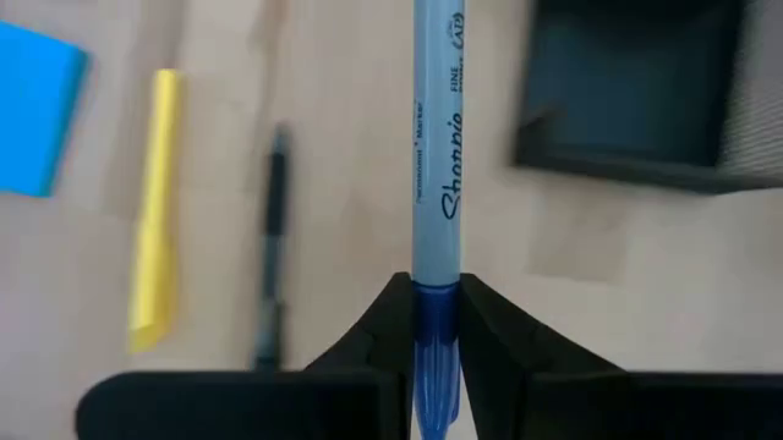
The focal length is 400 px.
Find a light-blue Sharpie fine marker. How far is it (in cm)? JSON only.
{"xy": [444, 25], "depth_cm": 8.8}
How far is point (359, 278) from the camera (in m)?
0.199
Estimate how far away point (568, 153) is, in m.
0.182
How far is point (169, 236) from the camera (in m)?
0.198
